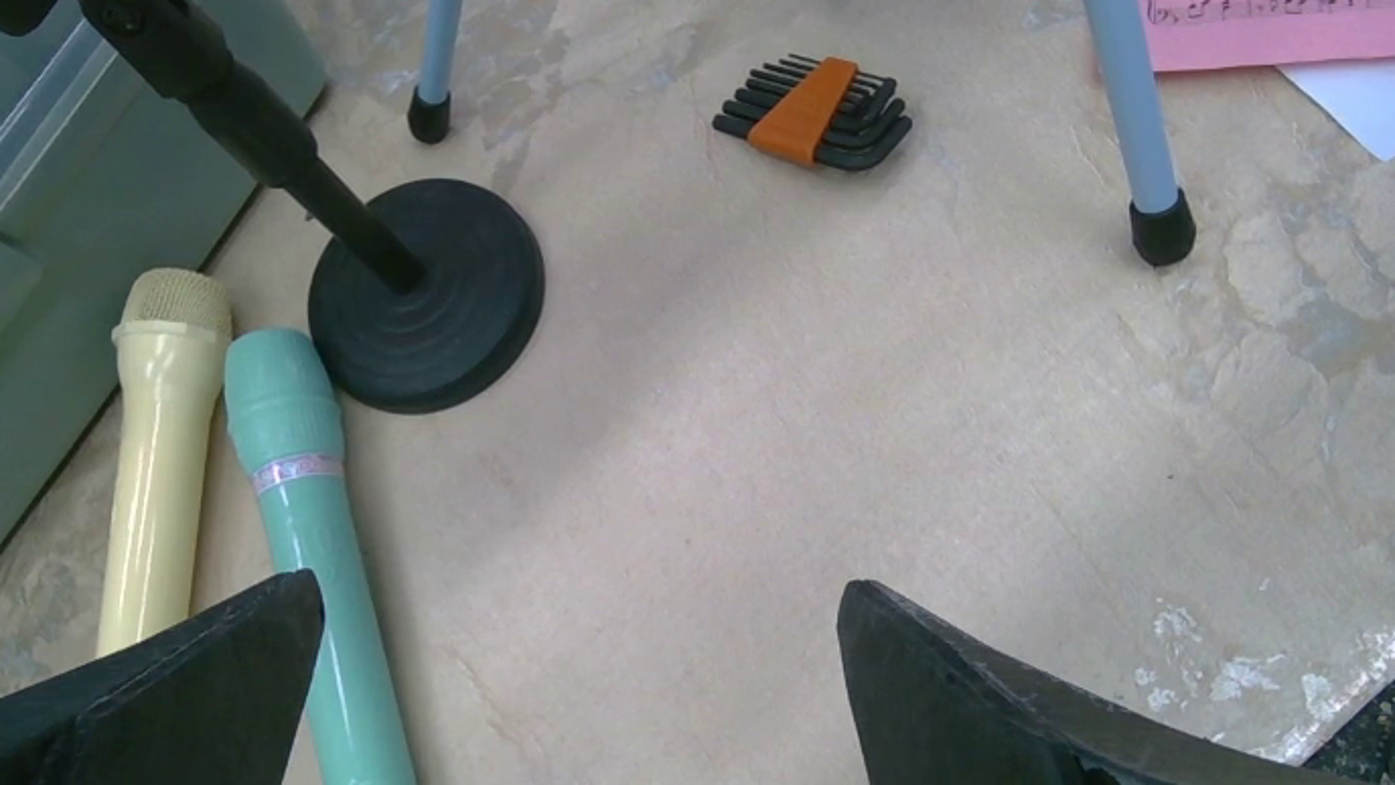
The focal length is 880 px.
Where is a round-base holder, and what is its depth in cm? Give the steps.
Position in the image: (416, 347)
Opposite edges: (340, 389), (512, 208)
Size in the image = √((512 − 340)² + (389 − 208)²) = 250 px
Real size ≈ 10.8 cm
Distance from the camera = focal length × real size / size in the image = 880 × 10.8 / 250 = 38.0 cm
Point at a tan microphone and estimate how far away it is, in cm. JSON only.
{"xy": [177, 331], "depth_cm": 37.4}
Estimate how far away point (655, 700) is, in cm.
32.4
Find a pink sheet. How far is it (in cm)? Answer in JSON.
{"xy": [1233, 9], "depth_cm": 33.6}
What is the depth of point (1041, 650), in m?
0.30
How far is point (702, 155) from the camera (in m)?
0.38
